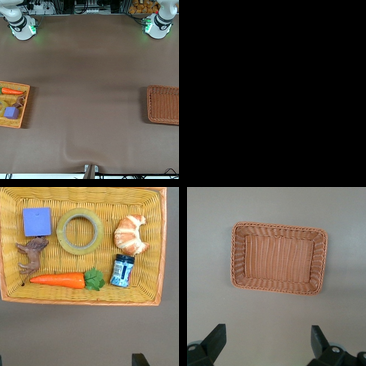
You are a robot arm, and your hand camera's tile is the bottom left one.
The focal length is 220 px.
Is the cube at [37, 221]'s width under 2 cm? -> No.
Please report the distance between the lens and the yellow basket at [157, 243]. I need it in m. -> The yellow basket at [157, 243] sits about 0.525 m away.
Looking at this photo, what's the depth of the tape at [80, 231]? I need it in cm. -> Maybe 56.6 cm.
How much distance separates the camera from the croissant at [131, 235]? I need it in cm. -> 52.5 cm from the camera.
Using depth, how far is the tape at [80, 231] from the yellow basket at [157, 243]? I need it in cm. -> About 19.3 cm apart.
